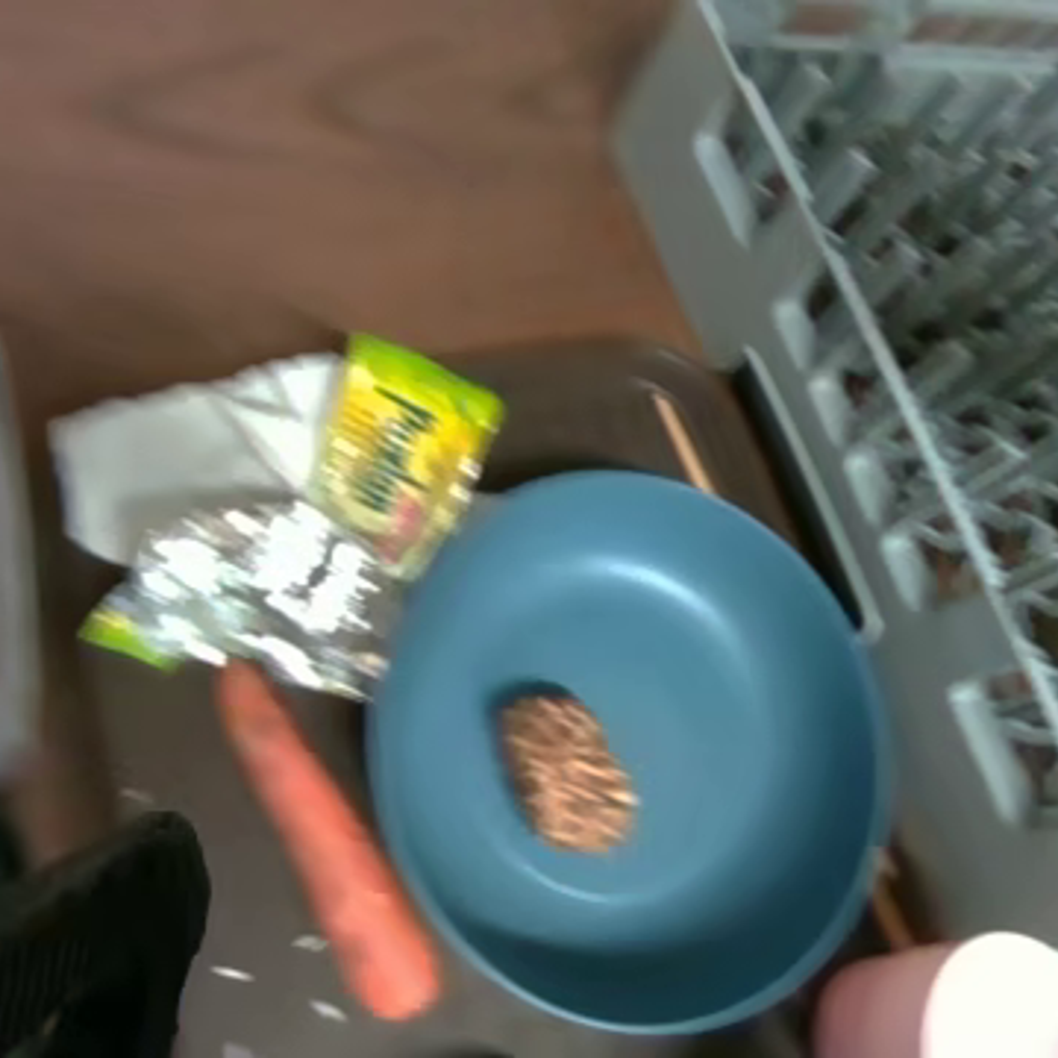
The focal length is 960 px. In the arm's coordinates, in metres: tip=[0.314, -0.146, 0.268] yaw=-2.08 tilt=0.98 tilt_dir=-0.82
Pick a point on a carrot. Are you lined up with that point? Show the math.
Carrot: at (371, 927)
Spot straight below the gripper: (316, 955)
Offset right in the picture ~ 0.013 m
Offset up in the picture ~ 0.008 m
Picture right, in the arm's axes = (cos(yaw), sin(yaw)) = (cos(-2.08), sin(-2.08)) = (-0.487, -0.873)
Picture up, in the arm's axes = (-sin(yaw), cos(yaw)) = (0.873, -0.487)
Move = offset right * picture right + offset up * picture up = 0.013 * (-0.487, -0.873) + 0.008 * (0.873, -0.487) = (0.001, -0.015) m
New position = tip + move = (0.314, -0.146) + (0.001, -0.015) = (0.315, -0.161) m
Length of the move = sqrt(0.001**2 + (-0.015)**2) = 0.015 m
Lined up (within 0.02 m)? 0.015 < 0.02, so yes
